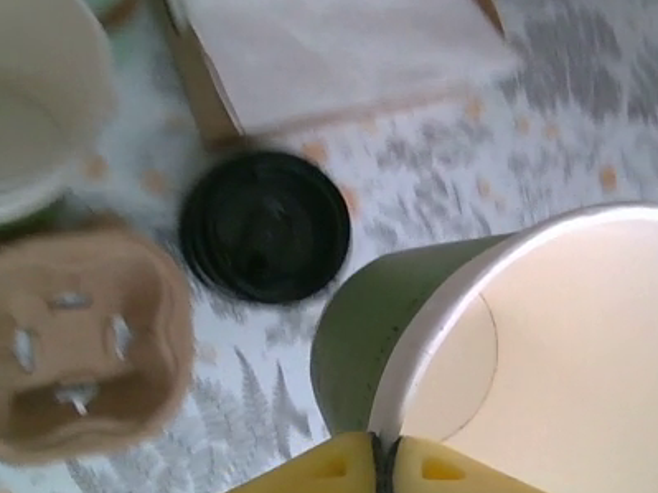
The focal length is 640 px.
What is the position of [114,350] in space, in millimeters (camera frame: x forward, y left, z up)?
(362, 117, -57)

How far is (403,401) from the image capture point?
0.088 m

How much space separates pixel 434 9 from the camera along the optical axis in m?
0.426

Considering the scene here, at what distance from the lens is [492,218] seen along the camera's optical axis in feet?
1.557

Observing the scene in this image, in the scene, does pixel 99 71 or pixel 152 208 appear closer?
pixel 99 71

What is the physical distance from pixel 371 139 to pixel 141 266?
18.7cm

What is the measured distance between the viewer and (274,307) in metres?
0.376

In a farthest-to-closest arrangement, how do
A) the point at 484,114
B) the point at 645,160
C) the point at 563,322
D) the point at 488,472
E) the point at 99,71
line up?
the point at 645,160 > the point at 484,114 > the point at 99,71 > the point at 563,322 > the point at 488,472

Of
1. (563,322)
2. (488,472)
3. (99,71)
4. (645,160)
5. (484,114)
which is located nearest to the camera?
(488,472)

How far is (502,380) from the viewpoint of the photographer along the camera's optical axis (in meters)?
0.188

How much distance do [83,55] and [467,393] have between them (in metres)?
0.180

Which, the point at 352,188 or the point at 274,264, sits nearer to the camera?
the point at 274,264

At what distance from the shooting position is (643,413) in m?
0.145

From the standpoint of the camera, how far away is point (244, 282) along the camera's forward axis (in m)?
0.370

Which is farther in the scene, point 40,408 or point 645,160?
point 645,160

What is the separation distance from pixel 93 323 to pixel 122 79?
14.6cm

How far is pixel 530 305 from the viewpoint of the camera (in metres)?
0.170

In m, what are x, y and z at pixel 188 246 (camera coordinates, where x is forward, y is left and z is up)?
(0.363, 0.077, 0.000)

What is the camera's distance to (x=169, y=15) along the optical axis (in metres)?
0.385

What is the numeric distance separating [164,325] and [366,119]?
0.204 meters

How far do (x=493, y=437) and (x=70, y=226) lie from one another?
0.896 feet

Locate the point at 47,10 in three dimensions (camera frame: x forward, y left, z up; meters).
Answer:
(0.235, 0.101, 0.085)

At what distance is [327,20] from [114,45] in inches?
5.14
